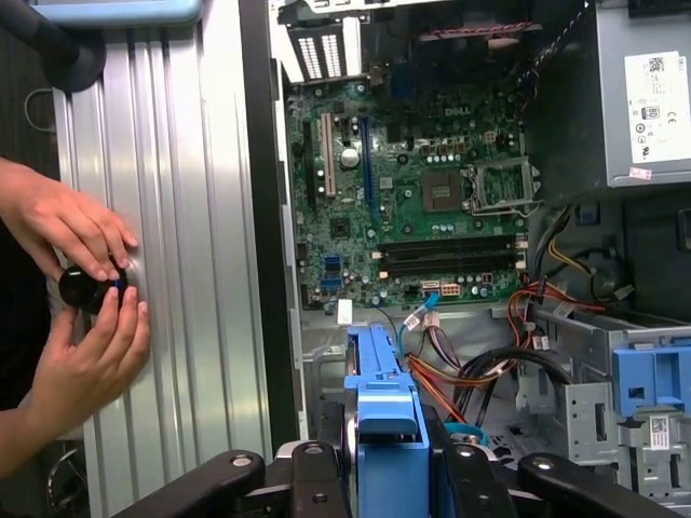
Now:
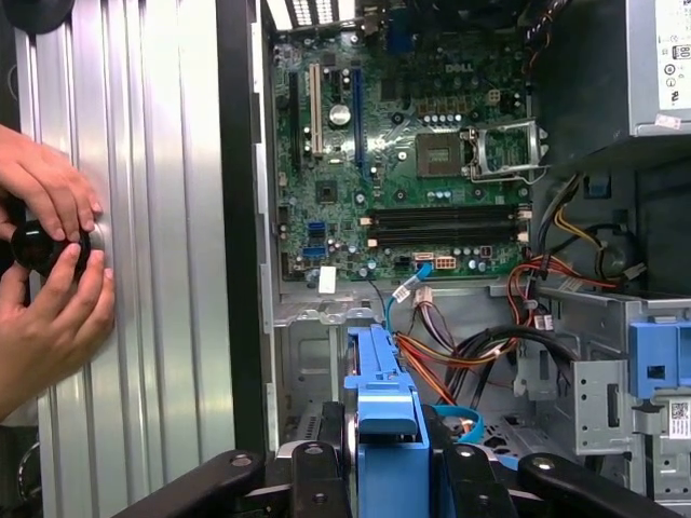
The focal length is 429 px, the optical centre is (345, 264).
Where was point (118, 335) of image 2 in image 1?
[154, 362]
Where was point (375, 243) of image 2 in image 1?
[386, 274]
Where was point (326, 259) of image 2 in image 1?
[342, 289]
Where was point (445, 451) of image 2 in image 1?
on the gripper
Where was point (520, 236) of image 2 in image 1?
[518, 264]
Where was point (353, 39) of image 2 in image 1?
[360, 88]
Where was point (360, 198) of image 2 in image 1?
[370, 232]
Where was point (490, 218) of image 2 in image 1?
[490, 248]
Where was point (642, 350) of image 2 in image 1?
[624, 374]
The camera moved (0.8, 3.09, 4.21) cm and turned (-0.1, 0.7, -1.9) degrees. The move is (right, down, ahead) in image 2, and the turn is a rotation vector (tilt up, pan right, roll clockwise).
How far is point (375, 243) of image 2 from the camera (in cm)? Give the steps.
Same point in image 1: (386, 274)
Lens distortion: small
With the camera's turn undone = (386, 274) rotated by (0.1, -0.7, 1.9) degrees = (380, 275)
Shift in y = 275 − 243 = 32 px
Pixels from centre = 275 − 264 = 11 px
Depth = (focal length × move down − pixels from centre × move ahead) / shift = (429 × 3.09 − 11 × 4.21) / 32 = (1325.61 − 46.31) / 32 = 1279.3 / 32 = 40.0 cm
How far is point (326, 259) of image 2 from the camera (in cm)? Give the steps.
Same point in image 1: (342, 289)
Lens distortion: small
With the camera's turn undone = (342, 289) rotated by (0.1, -0.7, 1.9) degrees = (336, 288)
Shift in y = 288 − 259 = 29 px
Pixels from centre = 288 − 264 = 24 px
Depth = (focal length × move down − pixels from centre × move ahead) / shift = (429 × 3.09 − 24 × 4.21) / 29 = (1325.61 − 101.04) / 29 = 1224.57 / 29 = 42.2 cm
